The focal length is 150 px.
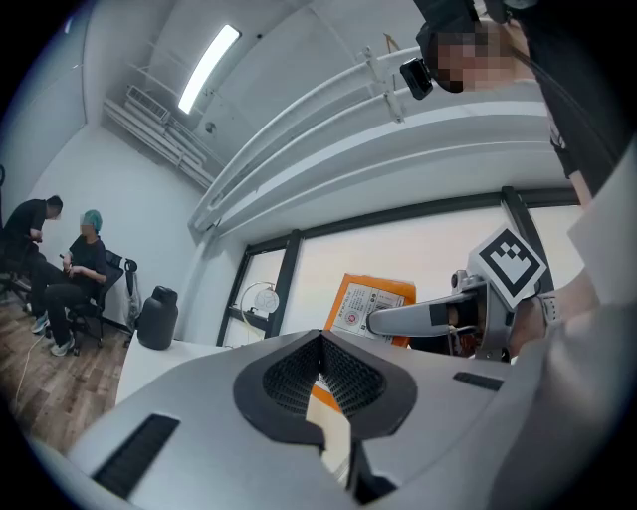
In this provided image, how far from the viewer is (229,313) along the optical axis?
64.00 inches

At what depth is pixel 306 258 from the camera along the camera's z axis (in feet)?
4.40

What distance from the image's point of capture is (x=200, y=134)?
5.715ft

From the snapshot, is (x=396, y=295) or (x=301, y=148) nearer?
(x=396, y=295)

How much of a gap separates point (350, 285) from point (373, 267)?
2.710ft

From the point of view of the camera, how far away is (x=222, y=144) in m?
1.98

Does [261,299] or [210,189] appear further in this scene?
[210,189]

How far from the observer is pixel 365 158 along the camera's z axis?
2.899ft

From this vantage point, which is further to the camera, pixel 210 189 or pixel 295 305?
pixel 210 189

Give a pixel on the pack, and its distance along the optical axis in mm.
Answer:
[367, 302], 160 mm

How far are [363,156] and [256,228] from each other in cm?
123.7

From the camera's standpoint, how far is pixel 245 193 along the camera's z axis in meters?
1.32

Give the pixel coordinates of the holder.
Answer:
(333, 435)

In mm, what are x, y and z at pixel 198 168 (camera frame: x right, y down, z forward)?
(-1989, -1437, 1891)

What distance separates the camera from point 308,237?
142.4 centimetres

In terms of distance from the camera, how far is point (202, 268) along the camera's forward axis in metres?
2.06

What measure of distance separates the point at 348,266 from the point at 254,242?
1.36 metres

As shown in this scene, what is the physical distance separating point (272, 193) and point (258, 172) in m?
0.26

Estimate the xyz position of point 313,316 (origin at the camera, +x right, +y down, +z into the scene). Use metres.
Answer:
(-0.042, 0.446, 1.053)
